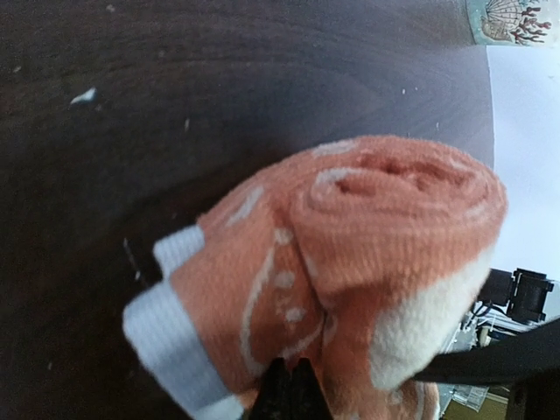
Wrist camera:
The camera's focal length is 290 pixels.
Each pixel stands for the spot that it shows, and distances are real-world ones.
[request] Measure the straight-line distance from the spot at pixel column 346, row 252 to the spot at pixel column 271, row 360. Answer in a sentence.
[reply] Measured in 3D, the distance from the spot at pixel column 346, row 252 to the spot at pixel column 271, row 360 is 39 mm.
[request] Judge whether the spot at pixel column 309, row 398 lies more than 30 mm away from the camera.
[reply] yes
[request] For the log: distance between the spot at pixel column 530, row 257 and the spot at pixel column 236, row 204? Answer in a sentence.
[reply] Going straight from the spot at pixel column 530, row 257 to the spot at pixel column 236, row 204 covers 737 mm.
